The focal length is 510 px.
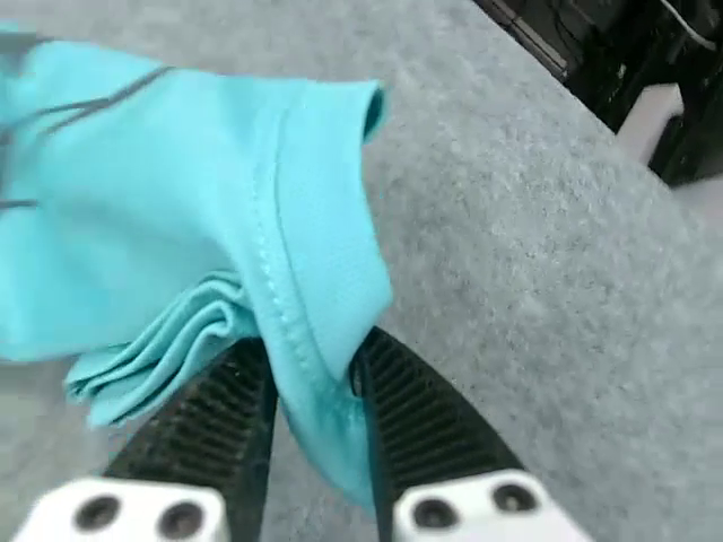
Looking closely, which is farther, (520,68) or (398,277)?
(520,68)

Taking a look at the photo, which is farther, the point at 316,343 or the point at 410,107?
the point at 410,107

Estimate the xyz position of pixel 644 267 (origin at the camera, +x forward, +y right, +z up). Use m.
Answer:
(0.284, 0.159, -0.001)

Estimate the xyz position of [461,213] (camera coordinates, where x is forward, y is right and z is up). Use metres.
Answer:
(0.259, 0.054, 0.025)

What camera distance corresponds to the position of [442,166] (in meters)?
0.26

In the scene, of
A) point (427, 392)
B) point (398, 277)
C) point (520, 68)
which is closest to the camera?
point (427, 392)

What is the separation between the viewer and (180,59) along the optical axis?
0.23 m

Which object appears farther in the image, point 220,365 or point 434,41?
point 434,41

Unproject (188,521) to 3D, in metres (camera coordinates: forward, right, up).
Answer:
(0.074, -0.024, -0.037)

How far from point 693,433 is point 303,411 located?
26.3 centimetres

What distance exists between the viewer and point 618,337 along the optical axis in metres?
0.27

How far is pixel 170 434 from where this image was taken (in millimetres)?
90

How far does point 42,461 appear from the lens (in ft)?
0.65

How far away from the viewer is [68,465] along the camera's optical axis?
199mm

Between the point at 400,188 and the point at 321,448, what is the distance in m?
0.16

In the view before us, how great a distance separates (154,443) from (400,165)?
0.628 feet

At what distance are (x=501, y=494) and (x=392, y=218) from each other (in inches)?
7.06

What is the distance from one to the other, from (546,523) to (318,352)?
0.195 ft

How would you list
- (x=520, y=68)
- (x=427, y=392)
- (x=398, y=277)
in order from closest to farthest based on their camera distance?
(x=427, y=392), (x=398, y=277), (x=520, y=68)

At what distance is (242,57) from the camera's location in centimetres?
23.8

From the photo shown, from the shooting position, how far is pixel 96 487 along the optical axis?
0.08 m

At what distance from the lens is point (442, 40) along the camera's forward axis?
26.7 centimetres

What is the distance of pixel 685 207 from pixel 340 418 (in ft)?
0.88
